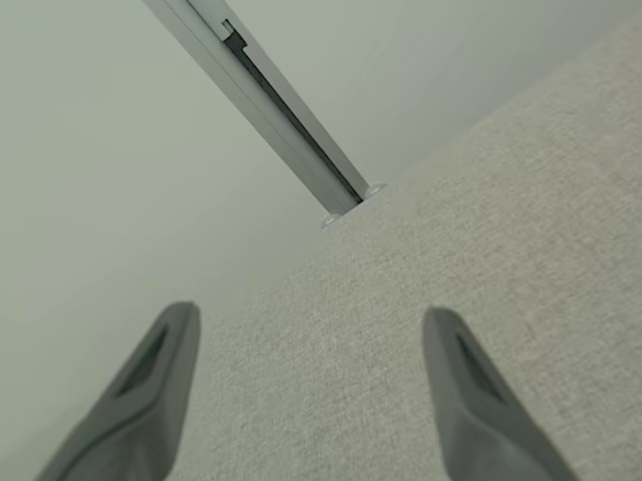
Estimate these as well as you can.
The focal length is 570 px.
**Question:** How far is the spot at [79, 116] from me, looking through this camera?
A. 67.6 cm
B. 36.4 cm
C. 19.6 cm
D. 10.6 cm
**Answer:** A. 67.6 cm

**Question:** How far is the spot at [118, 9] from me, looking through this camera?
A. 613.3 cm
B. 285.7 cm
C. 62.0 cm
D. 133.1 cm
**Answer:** C. 62.0 cm

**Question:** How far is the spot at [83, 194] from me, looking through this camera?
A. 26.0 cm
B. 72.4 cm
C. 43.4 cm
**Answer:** B. 72.4 cm

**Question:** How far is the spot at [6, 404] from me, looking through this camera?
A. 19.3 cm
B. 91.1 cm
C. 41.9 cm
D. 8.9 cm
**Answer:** B. 91.1 cm

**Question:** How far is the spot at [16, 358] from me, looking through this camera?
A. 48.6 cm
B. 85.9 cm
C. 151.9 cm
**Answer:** B. 85.9 cm

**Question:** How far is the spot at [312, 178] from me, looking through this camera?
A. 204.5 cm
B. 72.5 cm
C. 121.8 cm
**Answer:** B. 72.5 cm

